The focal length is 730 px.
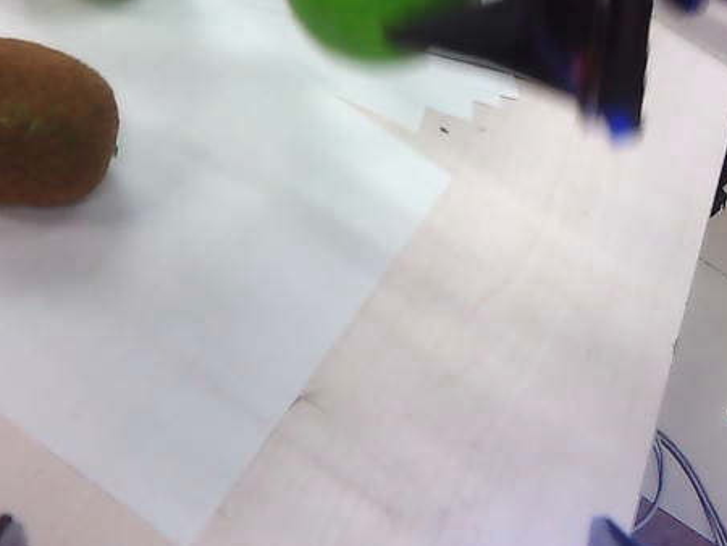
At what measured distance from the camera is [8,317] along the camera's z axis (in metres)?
0.25

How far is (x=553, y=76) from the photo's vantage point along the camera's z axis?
0.22 meters

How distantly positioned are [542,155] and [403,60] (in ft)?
0.45

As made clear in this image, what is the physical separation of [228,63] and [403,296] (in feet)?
0.47

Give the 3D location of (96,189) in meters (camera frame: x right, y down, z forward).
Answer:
(-0.105, -0.033, 0.290)

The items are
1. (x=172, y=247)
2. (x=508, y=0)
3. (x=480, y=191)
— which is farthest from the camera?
(x=480, y=191)

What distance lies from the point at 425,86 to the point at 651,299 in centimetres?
16.0

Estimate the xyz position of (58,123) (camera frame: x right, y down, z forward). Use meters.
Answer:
(-0.103, -0.051, 0.248)

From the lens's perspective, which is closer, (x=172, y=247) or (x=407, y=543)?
(x=407, y=543)

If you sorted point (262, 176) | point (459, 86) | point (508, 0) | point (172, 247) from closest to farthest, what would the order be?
1. point (508, 0)
2. point (172, 247)
3. point (262, 176)
4. point (459, 86)

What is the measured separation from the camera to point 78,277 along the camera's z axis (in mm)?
269

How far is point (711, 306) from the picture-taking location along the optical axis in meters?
1.49

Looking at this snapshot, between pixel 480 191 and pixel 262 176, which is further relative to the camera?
pixel 480 191

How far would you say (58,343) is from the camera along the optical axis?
255mm

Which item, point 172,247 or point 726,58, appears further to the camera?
point 726,58

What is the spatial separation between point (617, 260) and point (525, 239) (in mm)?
53

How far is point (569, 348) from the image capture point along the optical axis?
329mm

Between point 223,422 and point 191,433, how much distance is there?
0.01m

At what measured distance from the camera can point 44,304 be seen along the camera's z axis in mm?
260

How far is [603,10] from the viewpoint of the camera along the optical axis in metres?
0.22

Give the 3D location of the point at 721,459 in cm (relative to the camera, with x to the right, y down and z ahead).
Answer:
(61.7, 32.1, 128.0)

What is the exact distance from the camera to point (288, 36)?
1.230 ft

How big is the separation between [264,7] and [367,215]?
135mm
